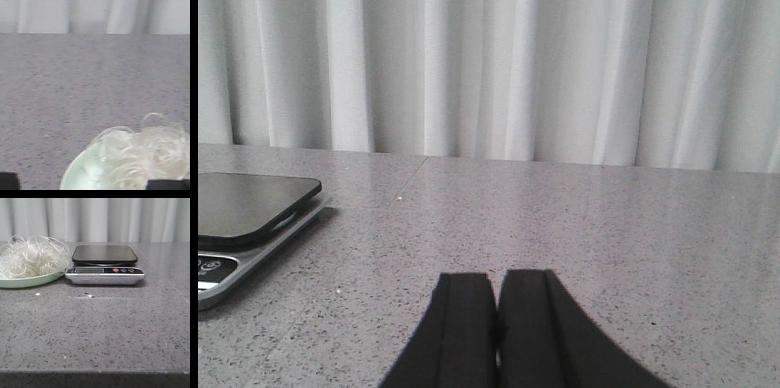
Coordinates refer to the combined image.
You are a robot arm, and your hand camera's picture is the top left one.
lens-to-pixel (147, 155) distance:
350 mm.
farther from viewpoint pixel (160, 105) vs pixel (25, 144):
Pixel (160, 105).
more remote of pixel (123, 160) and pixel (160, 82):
Pixel (160, 82).
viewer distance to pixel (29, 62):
589 mm.
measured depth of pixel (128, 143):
368 mm.
